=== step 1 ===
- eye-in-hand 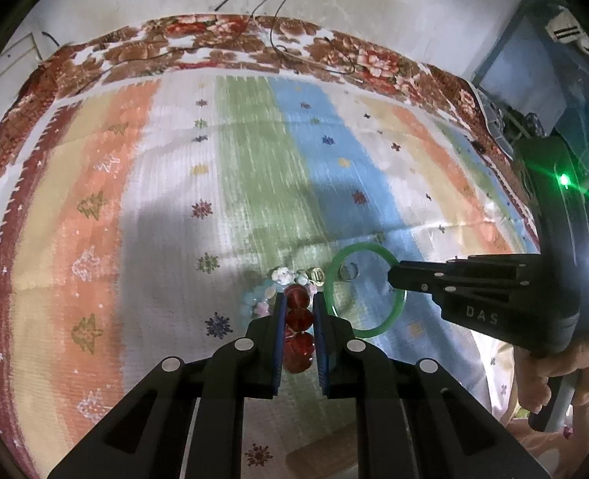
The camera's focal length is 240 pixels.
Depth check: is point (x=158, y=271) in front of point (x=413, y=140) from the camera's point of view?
Yes
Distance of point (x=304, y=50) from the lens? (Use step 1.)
About 56.7 centimetres
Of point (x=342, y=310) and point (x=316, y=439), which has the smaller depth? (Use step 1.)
Point (x=316, y=439)
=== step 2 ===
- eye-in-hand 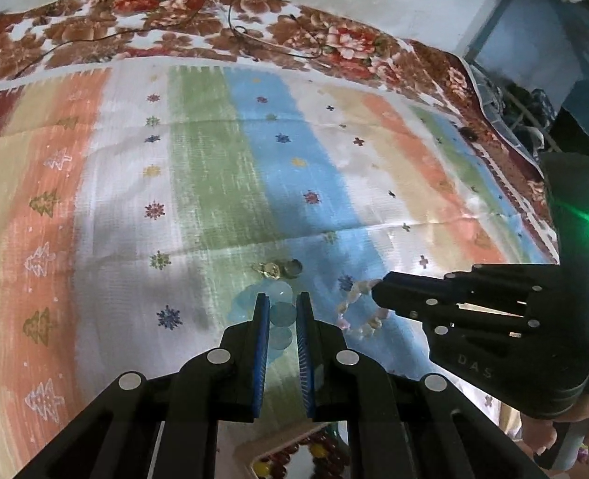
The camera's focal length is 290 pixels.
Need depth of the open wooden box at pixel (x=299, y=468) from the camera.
About 18.9 centimetres
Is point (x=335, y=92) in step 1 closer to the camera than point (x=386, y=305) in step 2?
No
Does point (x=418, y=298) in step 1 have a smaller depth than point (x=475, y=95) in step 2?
Yes
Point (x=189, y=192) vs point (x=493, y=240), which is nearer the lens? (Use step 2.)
Point (x=189, y=192)
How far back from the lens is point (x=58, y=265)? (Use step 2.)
About 20.5 centimetres
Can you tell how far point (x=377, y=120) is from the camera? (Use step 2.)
About 56.8 centimetres
